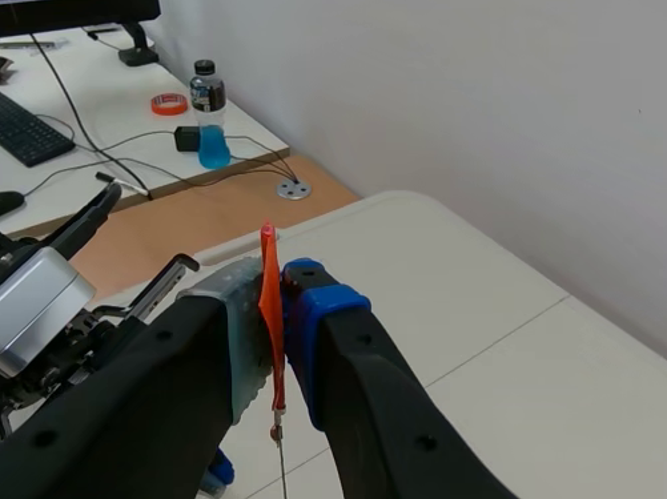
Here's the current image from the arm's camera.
What distance separates the point at (525, 426) from the camera?
(A) 46 centimeters
(B) 20 centimeters
(C) 30 centimeters
(D) 69 centimeters
(A) 46 centimeters
Taking the point at (140, 252) as the closer one, how much farther is the point at (79, 96)?
(A) 43 centimeters
(B) 376 centimeters
(C) 183 centimeters
(D) 89 centimeters
(A) 43 centimeters
Compute the depth of the point at (506, 399) in camera coordinates.
(A) 93 centimeters
(B) 25 centimeters
(C) 13 centimeters
(D) 48 centimeters
(D) 48 centimeters
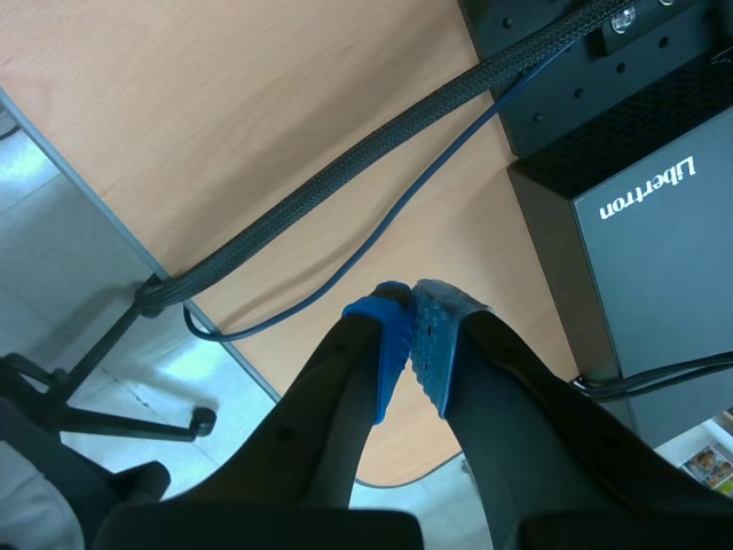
What distance separates the point at (260, 370) from the camera?
(A) 34 centimeters
(B) 23 centimeters
(A) 34 centimeters
Compute the depth of the point at (131, 374) in camera coordinates.
(A) 121 centimeters
(B) 247 centimeters
(A) 121 centimeters
